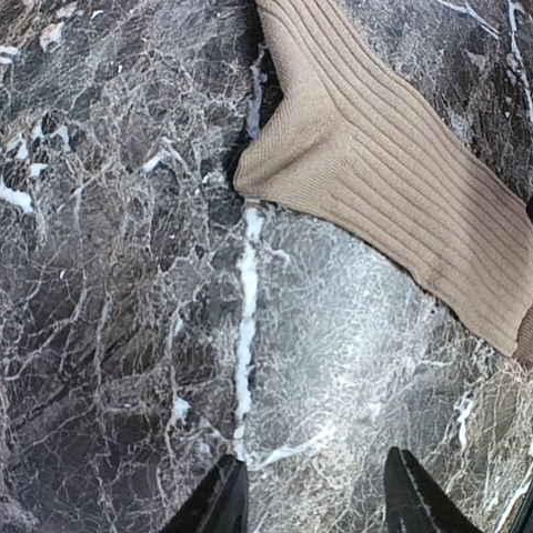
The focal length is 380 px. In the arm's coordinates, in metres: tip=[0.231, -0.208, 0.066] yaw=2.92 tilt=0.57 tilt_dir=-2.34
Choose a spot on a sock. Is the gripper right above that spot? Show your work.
Sock: pixel (355, 152)
Spot straight below the gripper: (273, 411)
Error right in the image ≈ 0.037 m
Error up in the image ≈ 0.107 m
Image right, in the arm's axes = (cos(yaw), sin(yaw)) = (cos(2.92), sin(2.92)) = (-0.976, 0.220)
Image up, in the arm's axes = (-sin(yaw), cos(yaw)) = (-0.220, -0.976)
Move = error right × image right + error up × image up = 0.037 × (-0.976, 0.220) + 0.107 × (-0.220, -0.976) = (-0.060, -0.096) m
Goal = tip + move = (0.231, -0.208) + (-0.060, -0.096) = (0.171, -0.304) m
Distance to move = √((-0.060)² + (-0.096)²) = 0.113 m
Lined up (within 0.02 m)? 0.113 ≥ 0.02, so no
